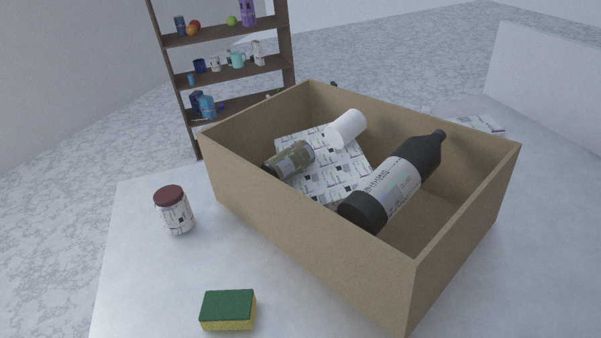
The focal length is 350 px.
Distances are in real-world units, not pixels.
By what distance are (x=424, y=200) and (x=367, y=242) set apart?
41.9cm

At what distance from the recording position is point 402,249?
78.9 cm

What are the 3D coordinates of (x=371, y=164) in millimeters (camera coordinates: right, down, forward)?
(212, -13, 1035)

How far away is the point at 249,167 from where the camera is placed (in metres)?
0.726

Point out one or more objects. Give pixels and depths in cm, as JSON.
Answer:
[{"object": "sponge", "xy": [228, 310], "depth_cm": 66.4}, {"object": "mug", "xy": [345, 129], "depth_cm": 84.7}, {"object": "bottle", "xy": [393, 182], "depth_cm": 65.3}, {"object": "jar", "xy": [174, 209], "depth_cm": 83.8}]

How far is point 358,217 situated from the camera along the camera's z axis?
632mm

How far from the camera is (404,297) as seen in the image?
0.549 m

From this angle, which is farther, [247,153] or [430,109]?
[430,109]

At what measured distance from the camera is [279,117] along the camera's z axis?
1028 millimetres

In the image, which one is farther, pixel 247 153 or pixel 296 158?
pixel 247 153

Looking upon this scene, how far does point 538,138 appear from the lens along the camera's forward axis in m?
1.085

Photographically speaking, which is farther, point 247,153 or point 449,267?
point 247,153

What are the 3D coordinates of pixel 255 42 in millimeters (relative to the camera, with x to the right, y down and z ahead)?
(-327, -912, 2520)

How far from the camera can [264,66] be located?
2.590 metres

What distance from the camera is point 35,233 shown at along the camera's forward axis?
223.4cm

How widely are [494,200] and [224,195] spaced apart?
631mm

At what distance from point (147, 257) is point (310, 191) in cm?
42.6

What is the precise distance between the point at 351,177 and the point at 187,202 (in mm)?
412
